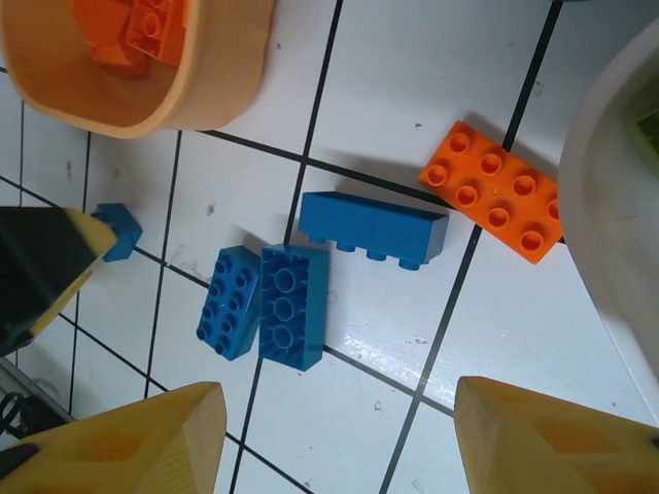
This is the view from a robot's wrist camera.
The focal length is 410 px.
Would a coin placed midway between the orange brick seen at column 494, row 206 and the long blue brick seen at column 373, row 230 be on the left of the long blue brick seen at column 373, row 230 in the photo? No.
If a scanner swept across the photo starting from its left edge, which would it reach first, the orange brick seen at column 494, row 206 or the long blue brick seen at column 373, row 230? The long blue brick.
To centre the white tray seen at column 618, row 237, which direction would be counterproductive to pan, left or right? Left.
